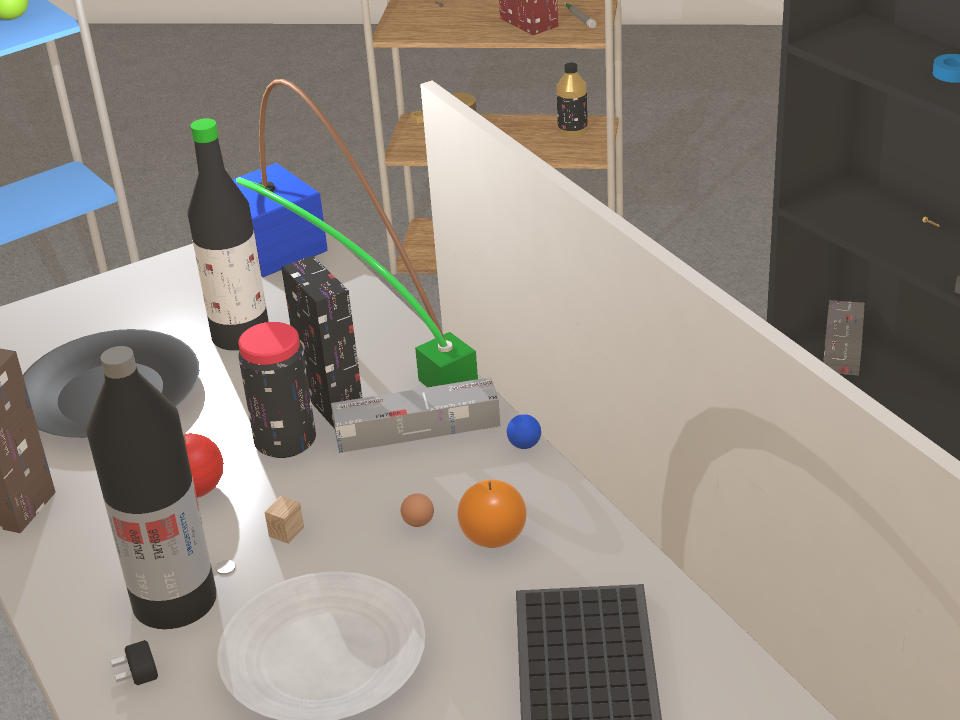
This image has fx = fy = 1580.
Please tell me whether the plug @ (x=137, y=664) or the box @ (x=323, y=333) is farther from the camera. Checking the plug @ (x=137, y=664) against the box @ (x=323, y=333), the farther from the camera turns out to be the box.
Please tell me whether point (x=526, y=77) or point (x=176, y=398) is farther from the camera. Checking point (x=526, y=77) against point (x=176, y=398), the farther from the camera turns out to be point (x=526, y=77).
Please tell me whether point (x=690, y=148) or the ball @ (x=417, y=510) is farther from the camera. Checking point (x=690, y=148) against the ball @ (x=417, y=510), the farther from the camera turns out to be point (x=690, y=148).
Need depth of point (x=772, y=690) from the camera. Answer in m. Point (x=772, y=690) sits 1.49 m from the camera.
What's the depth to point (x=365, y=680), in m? Seen from the camera, point (x=365, y=680) lies at a depth of 1.53 m.
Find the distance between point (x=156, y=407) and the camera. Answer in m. Measured from the camera, point (x=156, y=407) is 1.49 m away.
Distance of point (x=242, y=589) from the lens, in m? Seen from the camera, point (x=242, y=589) lies at a depth of 1.65 m.
